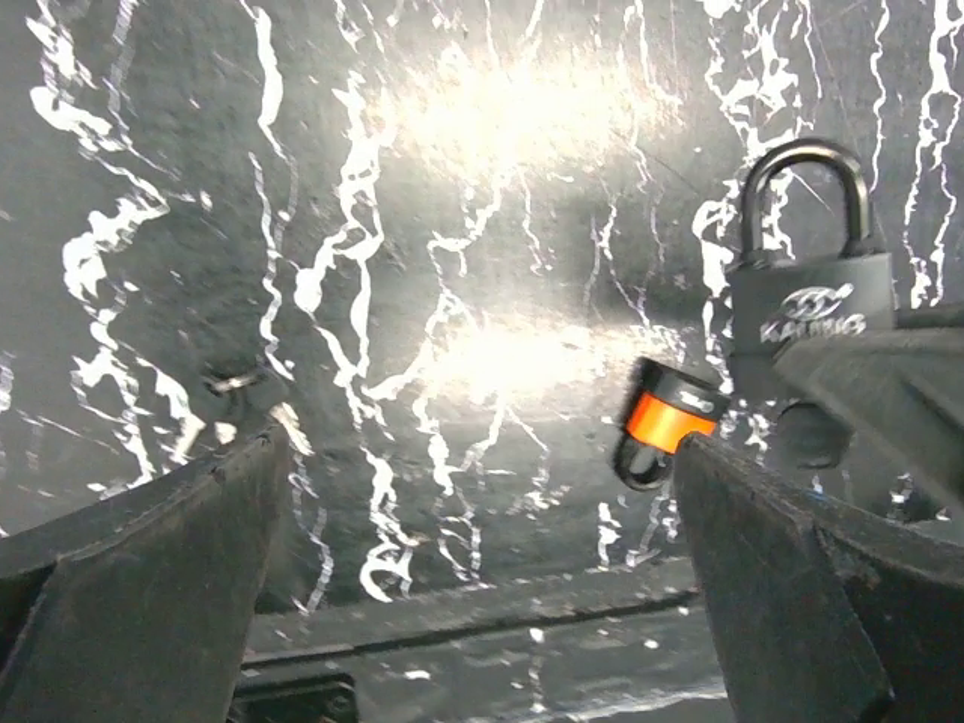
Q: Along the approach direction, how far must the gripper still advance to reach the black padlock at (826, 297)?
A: 0.074 metres
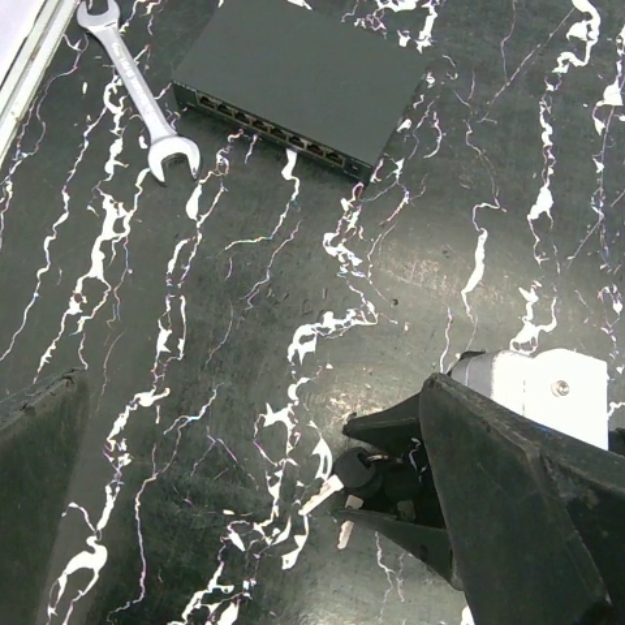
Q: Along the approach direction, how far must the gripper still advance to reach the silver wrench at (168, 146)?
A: 0.270 metres
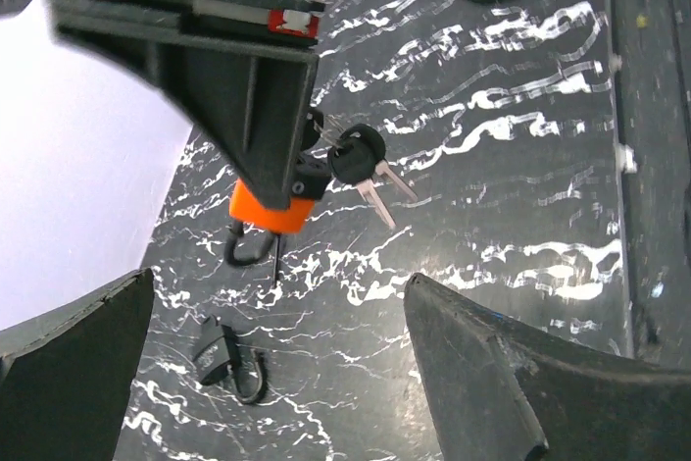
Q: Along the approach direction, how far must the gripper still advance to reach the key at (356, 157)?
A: 0.079 metres
